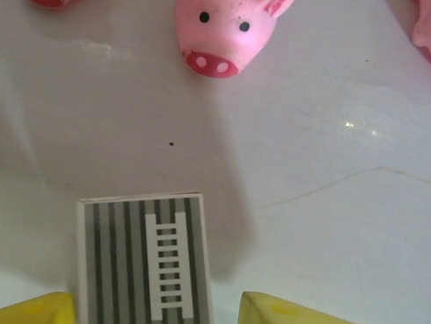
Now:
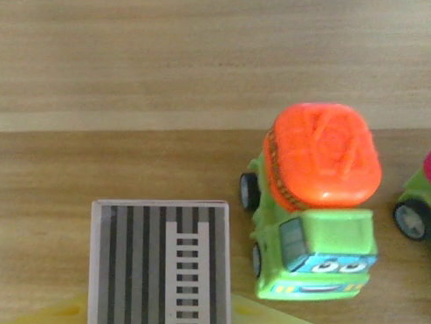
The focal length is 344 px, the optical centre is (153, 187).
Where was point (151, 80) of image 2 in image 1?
out of view
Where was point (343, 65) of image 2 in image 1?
out of view
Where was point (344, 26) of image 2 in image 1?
out of view
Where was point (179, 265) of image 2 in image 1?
moved
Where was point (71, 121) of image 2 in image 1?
out of view
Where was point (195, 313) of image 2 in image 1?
moved
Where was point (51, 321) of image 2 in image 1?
on the gripper
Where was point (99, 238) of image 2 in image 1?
moved
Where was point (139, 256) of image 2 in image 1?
moved
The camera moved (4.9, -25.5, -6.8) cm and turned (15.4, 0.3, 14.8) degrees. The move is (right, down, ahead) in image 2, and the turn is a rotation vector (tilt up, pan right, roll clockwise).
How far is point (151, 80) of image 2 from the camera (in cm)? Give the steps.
Same point in image 1: out of view, so can't triangulate
Estimated depth ≈ 14.7 cm
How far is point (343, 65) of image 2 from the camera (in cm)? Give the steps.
Same point in image 1: out of view, so can't triangulate
Estimated depth ≈ 14.3 cm
